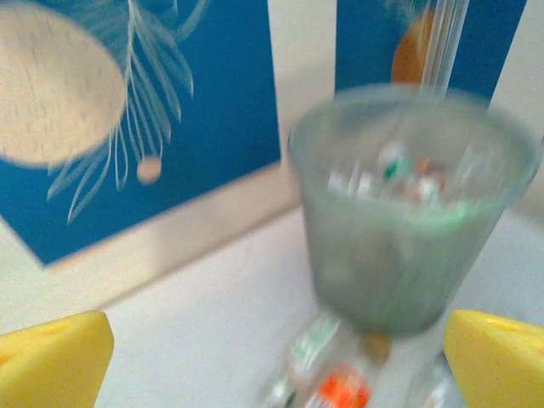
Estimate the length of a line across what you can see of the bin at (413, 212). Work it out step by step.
Real size ≈ 25.8 cm
Opposite edges: (292, 127), (479, 253)
Size in the image = √((479 − 292)² + (253 − 127)²) = 225 px
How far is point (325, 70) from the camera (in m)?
0.571
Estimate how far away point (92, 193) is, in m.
0.463
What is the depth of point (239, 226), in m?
0.659
